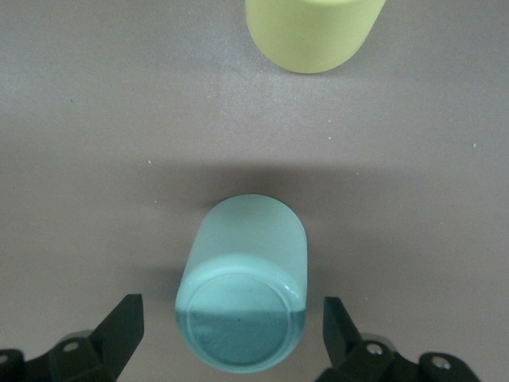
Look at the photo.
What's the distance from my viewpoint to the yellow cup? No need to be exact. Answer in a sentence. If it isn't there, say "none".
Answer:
The yellow cup appears at a camera distance of 13 cm.
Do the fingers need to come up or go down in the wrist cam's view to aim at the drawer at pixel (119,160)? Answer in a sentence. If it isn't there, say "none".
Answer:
none
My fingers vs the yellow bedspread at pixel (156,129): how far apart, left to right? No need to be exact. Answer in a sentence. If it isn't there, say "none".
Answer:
none
